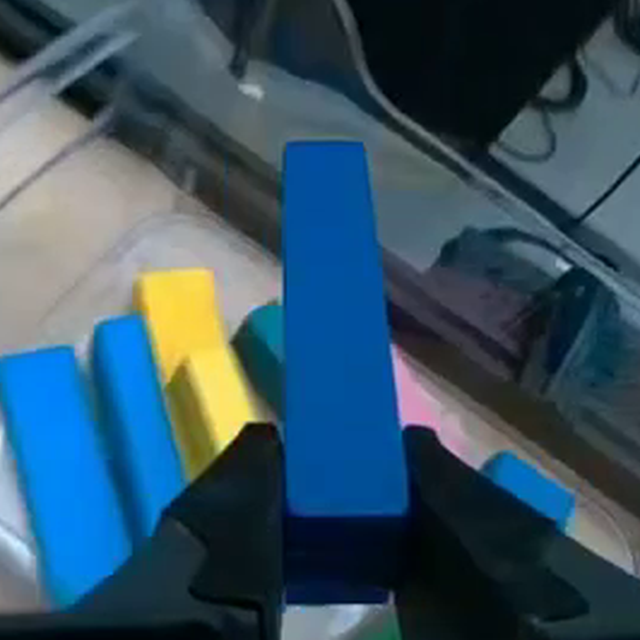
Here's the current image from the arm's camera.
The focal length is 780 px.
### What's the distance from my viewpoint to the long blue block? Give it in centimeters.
Looks like 10.4 centimetres.

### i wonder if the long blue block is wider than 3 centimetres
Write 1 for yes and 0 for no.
0

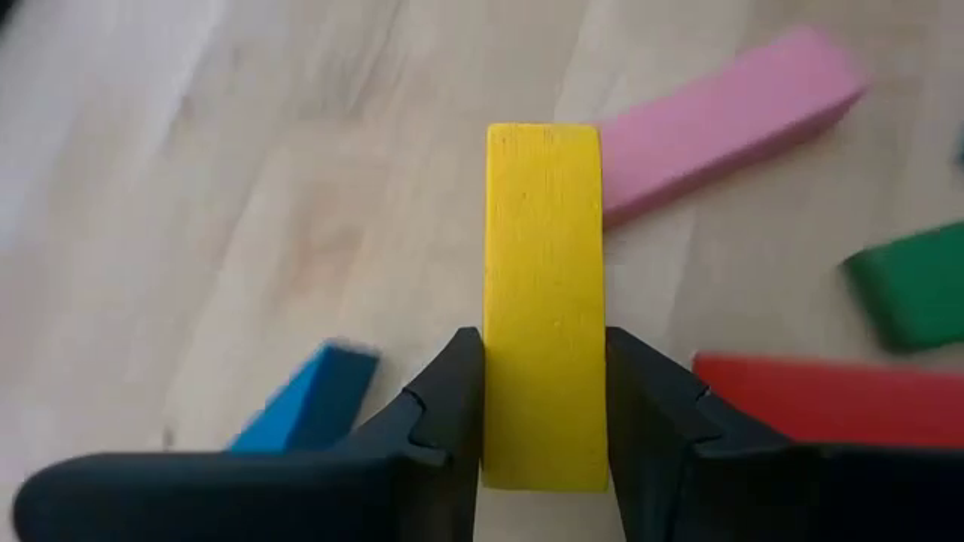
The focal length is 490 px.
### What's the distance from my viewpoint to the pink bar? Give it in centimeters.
Looks like 12.4 centimetres.

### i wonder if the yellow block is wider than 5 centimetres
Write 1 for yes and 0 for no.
0

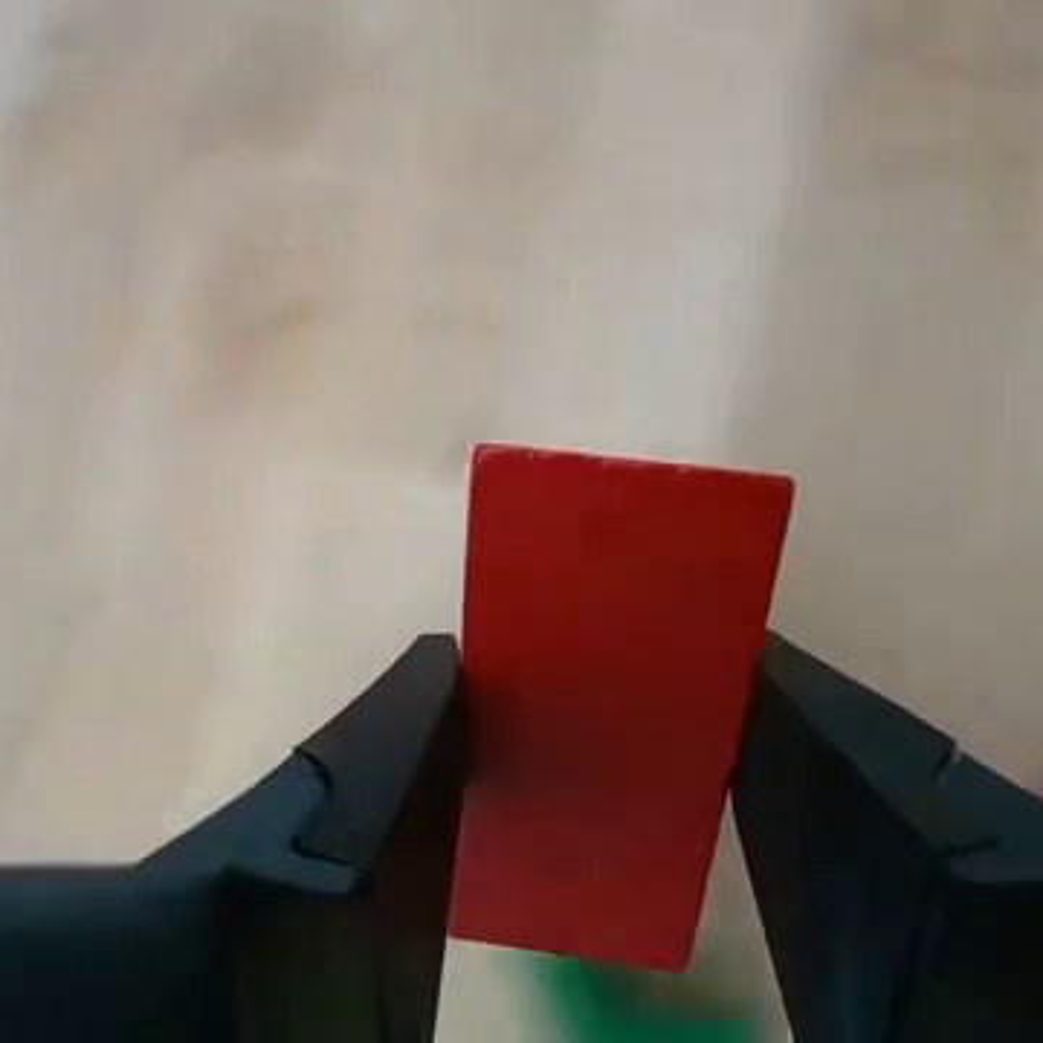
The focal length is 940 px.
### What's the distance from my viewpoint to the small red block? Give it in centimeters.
Looks like 9.2 centimetres.

